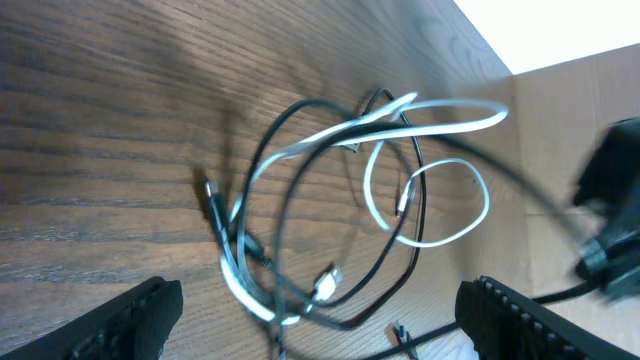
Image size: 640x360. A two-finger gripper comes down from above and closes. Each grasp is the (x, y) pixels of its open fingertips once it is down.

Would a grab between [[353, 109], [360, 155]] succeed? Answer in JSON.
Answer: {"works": true}

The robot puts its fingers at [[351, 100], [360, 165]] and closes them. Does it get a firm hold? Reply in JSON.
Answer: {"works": true}

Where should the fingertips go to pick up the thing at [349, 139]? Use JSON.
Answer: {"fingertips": [[342, 112], [350, 157]]}

